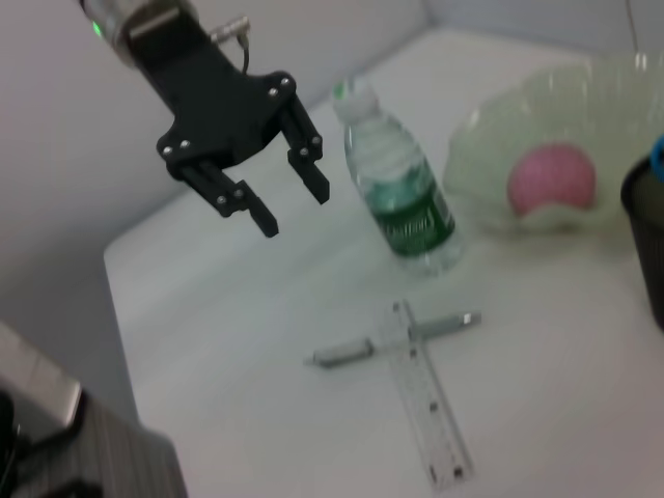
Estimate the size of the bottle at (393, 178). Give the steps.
Actual size ≈ 17.5 cm
Edge pixels: (345, 81), (440, 271)
Size in pixels = √((440 − 345)² + (271 − 81)²) = 212 px
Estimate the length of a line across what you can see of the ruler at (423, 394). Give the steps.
Actual size ≈ 2.9 cm
Edge pixels: (402, 402), (441, 389)
Size in pixels = √((441 − 402)² + (402 − 389)²) = 41 px
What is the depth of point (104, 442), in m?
1.713
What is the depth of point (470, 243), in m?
0.540
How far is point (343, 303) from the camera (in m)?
0.556
